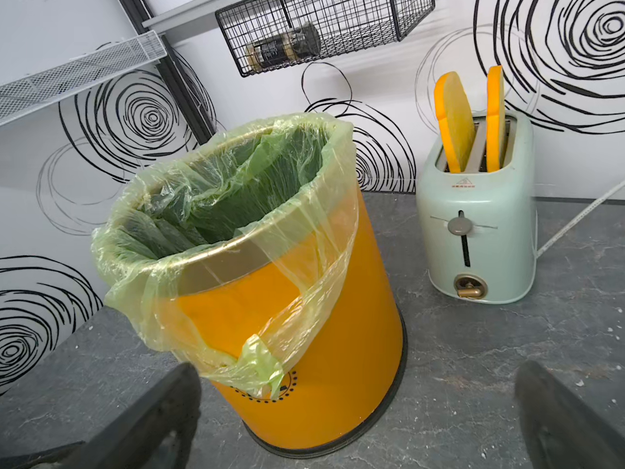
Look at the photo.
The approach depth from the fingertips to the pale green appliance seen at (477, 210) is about 0.24m.
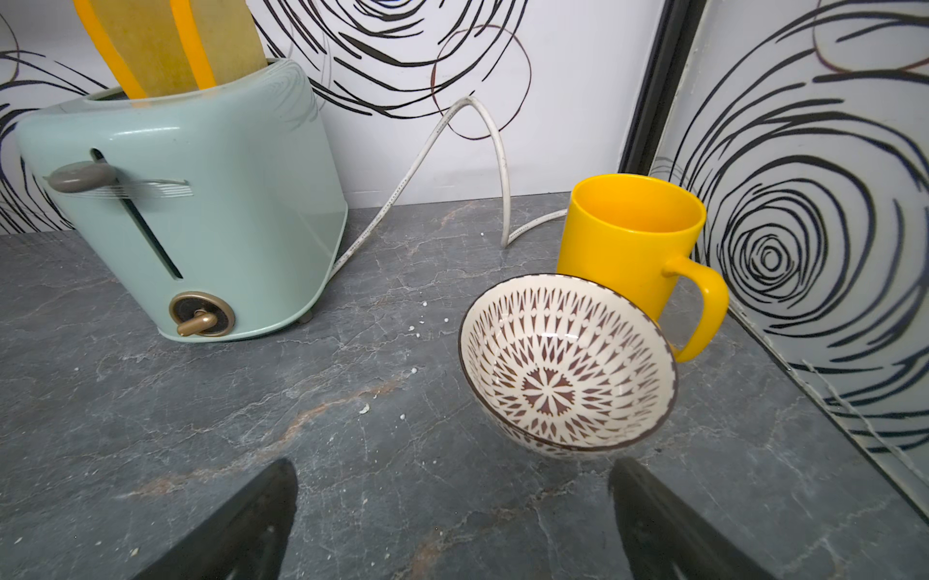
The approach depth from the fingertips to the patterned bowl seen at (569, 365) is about 0.11m.
